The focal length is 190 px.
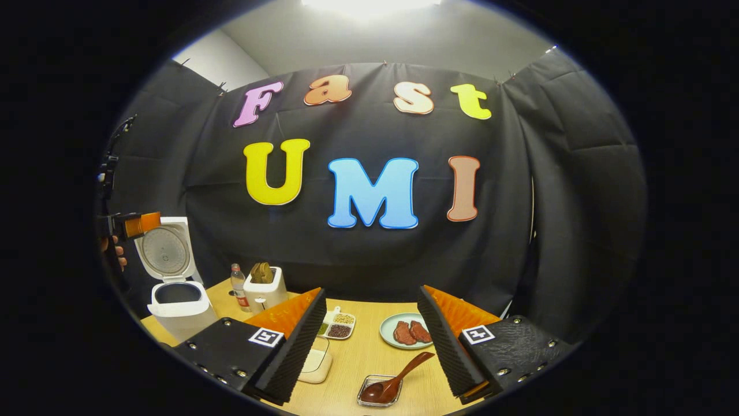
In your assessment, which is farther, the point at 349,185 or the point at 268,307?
the point at 349,185

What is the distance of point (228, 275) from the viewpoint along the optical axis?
70.6 centimetres

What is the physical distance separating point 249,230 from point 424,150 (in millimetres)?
878

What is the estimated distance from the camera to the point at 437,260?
71.6 centimetres

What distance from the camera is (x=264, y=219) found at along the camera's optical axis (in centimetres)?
73.1

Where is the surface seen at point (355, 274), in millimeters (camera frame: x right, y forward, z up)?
(-61, 728, -295)

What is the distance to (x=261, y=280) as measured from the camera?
0.504 metres

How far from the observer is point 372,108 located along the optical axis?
70.6 centimetres

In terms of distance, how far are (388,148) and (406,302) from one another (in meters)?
0.757

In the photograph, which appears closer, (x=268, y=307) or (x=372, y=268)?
(x=268, y=307)

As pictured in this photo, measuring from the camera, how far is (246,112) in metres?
0.672

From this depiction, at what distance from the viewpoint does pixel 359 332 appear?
478mm

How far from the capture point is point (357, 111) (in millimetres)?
708

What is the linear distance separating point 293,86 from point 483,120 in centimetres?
100.0

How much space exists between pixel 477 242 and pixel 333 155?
74.4 cm

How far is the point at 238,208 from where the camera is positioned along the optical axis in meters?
0.714

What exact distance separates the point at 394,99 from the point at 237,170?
82.6cm

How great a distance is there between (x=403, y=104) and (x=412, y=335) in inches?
39.93

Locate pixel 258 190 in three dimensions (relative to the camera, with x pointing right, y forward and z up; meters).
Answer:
(-0.499, 0.715, 0.107)

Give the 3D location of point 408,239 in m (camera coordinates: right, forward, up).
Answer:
(0.150, 0.715, -0.126)
